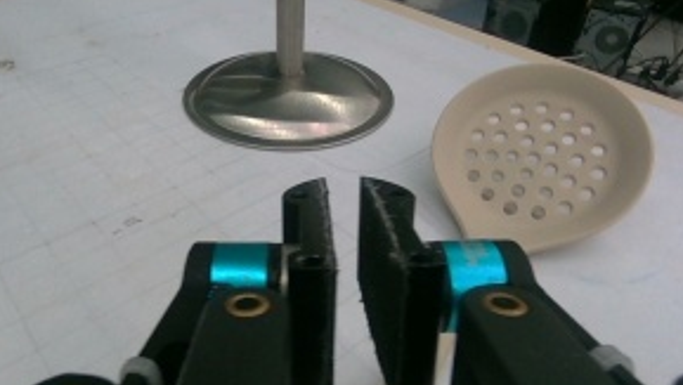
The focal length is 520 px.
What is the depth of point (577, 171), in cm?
25.2
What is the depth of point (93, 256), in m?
0.241
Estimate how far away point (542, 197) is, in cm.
25.3
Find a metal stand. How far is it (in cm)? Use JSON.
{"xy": [289, 98], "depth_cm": 34.8}
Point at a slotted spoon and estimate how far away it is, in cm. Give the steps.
Location: (547, 154)
Endpoints: (440, 188), (644, 120)
Size in the image = sqrt((644 - 440)^2 + (188 - 120)^2) = 215 px
Physical size: about 10.2 cm
Depth = focal length * physical size / size in the image = 520 * 10.2 / 215 = 24.7 cm
